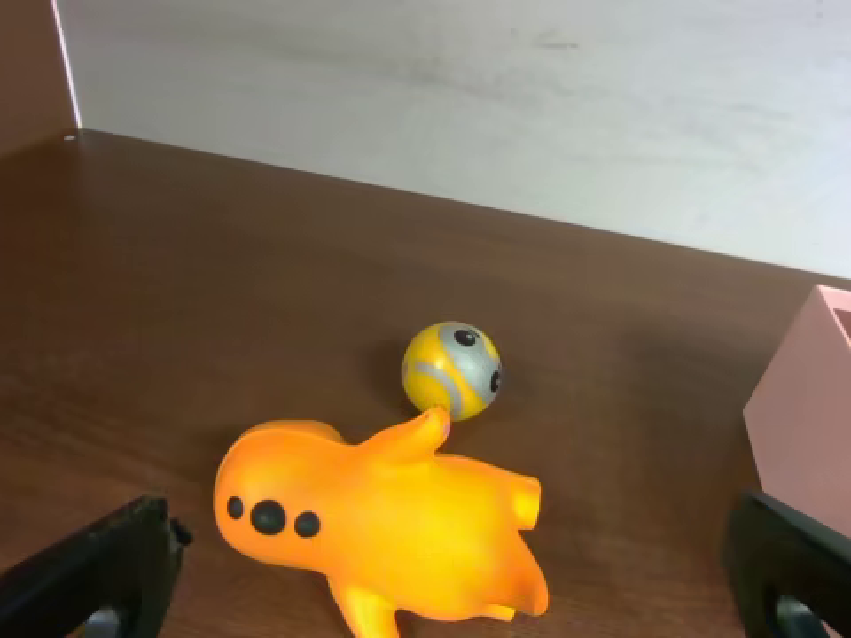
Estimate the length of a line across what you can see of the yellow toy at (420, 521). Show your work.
Actual span ~ 12.5 cm
Opposite edges: (224, 538), (537, 512)
Apparent span = sqrt((537 - 224)**2 + (538 - 512)**2) = 314 px
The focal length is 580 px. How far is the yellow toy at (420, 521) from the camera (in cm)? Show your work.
Depth = focal length * actual span / apparent span = 580 * 12.5 / 314 = 23.1 cm
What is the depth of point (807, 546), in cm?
7.4
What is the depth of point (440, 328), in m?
0.327
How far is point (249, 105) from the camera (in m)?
0.613
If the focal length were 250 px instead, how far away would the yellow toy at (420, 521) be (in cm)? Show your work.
Depth = focal length * actual span / apparent span = 250 * 12.5 / 314 = 10.0 cm
